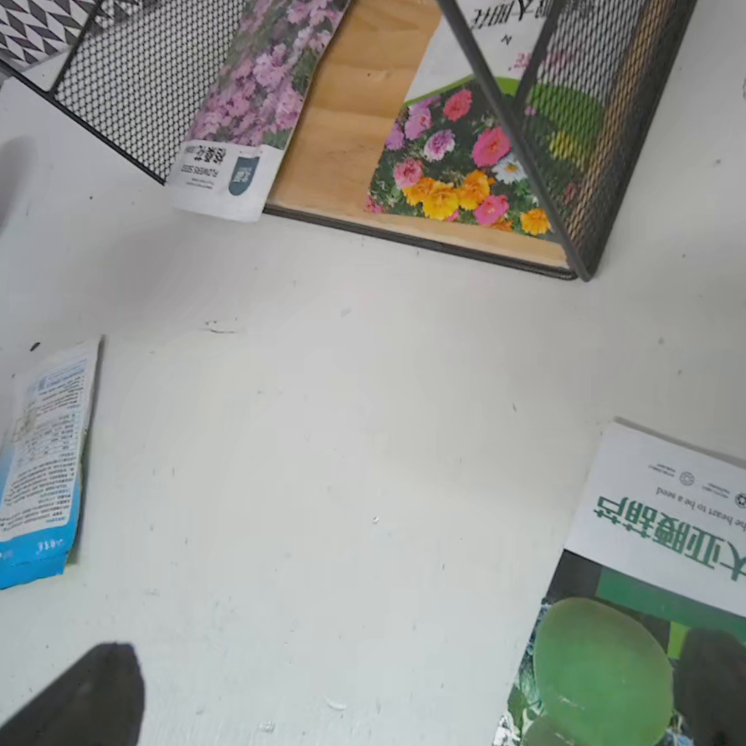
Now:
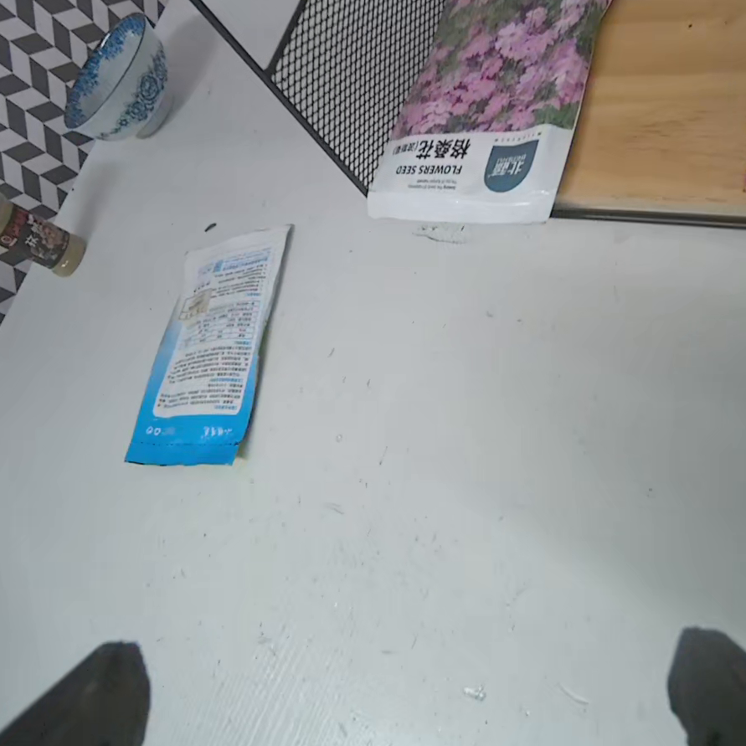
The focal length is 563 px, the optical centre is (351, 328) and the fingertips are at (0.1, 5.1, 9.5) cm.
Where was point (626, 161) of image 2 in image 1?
[312, 177]
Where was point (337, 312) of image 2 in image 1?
[144, 408]
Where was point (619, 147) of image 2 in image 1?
[311, 166]
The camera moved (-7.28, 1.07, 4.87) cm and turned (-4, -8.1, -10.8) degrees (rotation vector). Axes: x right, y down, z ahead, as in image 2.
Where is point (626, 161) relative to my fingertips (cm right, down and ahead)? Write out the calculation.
Same point in image 1: (312, 177)
Lens distortion: small
Without the rotation = (312, 177) rotated by (4, 8.1, 10.8) degrees = (425, 136)
Parallax in x = 425 − 626 = -201 px
Pixels from centre = 425 − 351 = 74 px
Depth = (focal length × move right − pixels from centre × move ahead) ÷ parallax = (563 × (-7.28) − 74 × 4.87) ÷ (-201) = (-4098.64 − 360.38) ÷ (-201) = -4459.02 ÷ (-201) = 22.2 cm
Right of the camera ≈ 10.8 cm
Down from the camera ≈ -6.2 cm
From the fingertips = (right, down, depth) − fingertips = (10.8, -6.2, 22.2) − (0.1, 5.1, 9.5) = (10.7, -11.3, 12.7) cm
Between the fingers? no
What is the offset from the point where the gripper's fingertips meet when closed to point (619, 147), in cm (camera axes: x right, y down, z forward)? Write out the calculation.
Same point in image 1: (311, 166)
Lens distortion: small
Without the rotation = (311, 166) rotated by (4, 8.1, 10.8) degrees = (426, 125)
Parallax in x = 426 − 619 = -193 px
Pixels from centre = 426 − 351 = 75 px
Depth = (focal length × move right − pixels from centre × move ahead) ÷ parallax = (563 × (-7.28) − 75 × 4.87) ÷ (-193) = (-4098.64 − 365.25) ÷ (-193) = -4463.89 ÷ (-193) = 23.1 cm
Right of the camera ≈ 11.0 cm
Down from the camera ≈ -6.9 cm
From the fingertips = (right, down, depth) − fingertips = (11.0, -6.9, 23.1) − (0.1, 5.1, 9.5) = (10.9, -12.0, 13.6) cm
Between the fingers? no
